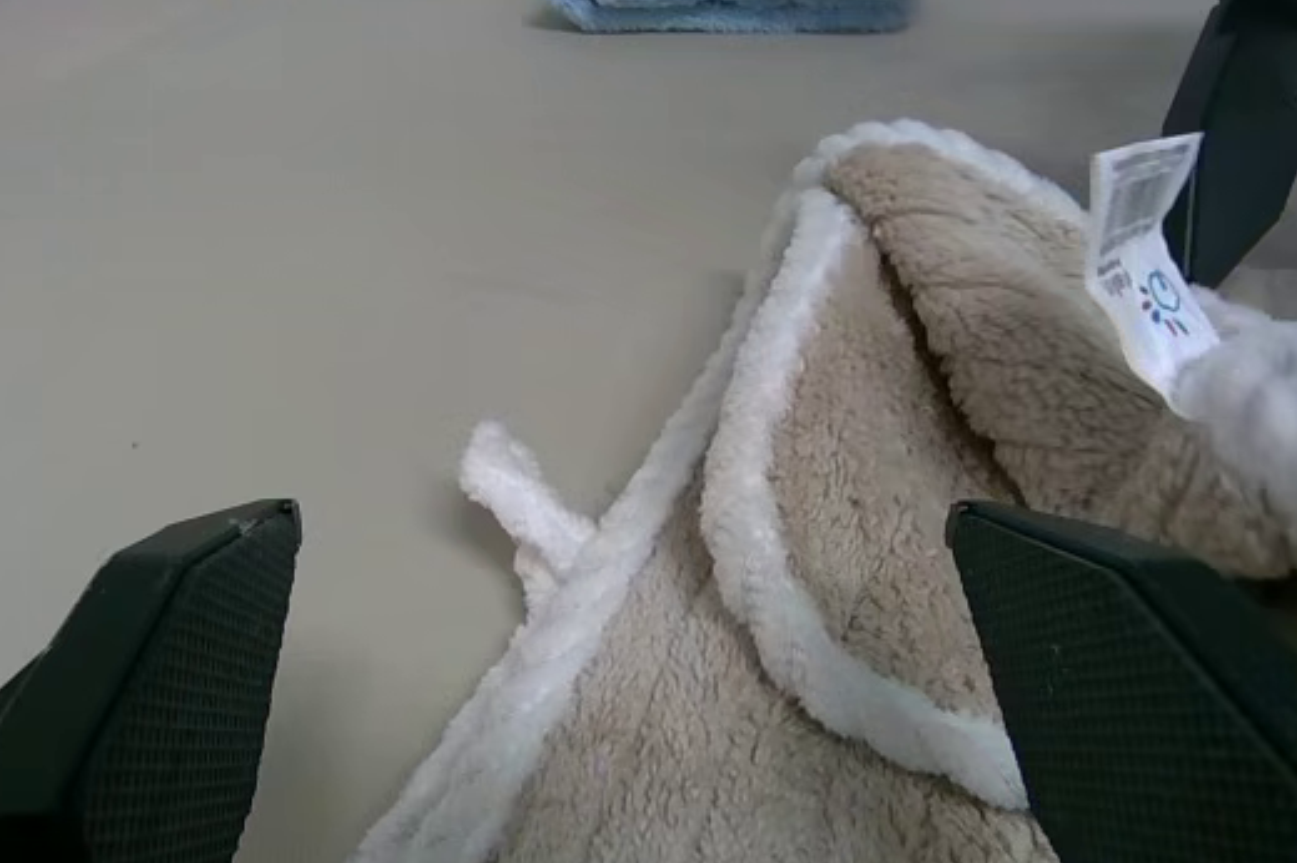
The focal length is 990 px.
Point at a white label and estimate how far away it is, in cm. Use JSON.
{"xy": [1138, 288], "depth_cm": 14.6}
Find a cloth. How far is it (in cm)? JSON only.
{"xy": [717, 811], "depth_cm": 12.5}
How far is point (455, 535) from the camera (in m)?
0.179
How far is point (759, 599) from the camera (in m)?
0.140
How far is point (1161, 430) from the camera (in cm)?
14.3
